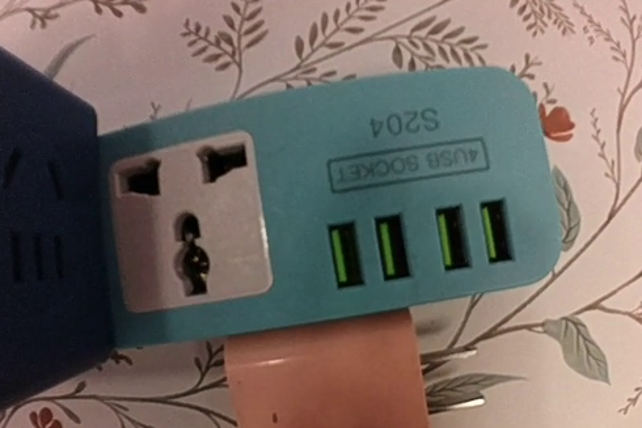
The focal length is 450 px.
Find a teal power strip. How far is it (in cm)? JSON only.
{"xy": [359, 198], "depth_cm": 8.8}
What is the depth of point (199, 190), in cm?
8.6
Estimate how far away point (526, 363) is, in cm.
12.0
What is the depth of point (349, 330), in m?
0.093
